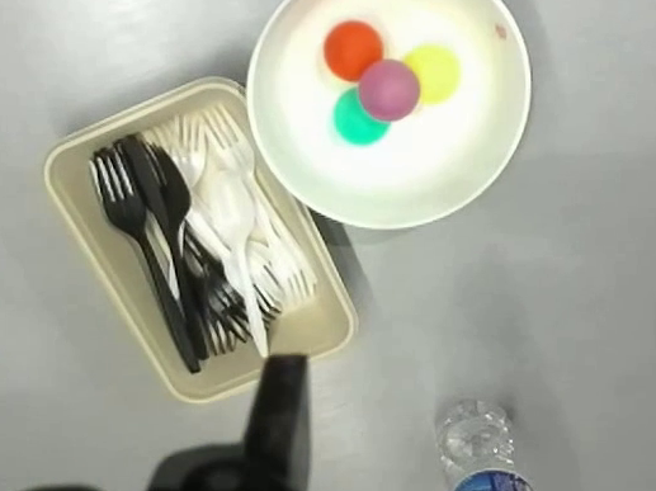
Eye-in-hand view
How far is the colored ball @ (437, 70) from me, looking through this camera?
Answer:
Maybe 624mm.
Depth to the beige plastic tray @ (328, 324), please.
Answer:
Roughly 706mm.
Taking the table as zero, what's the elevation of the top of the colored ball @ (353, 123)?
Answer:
Its top is 31mm up.
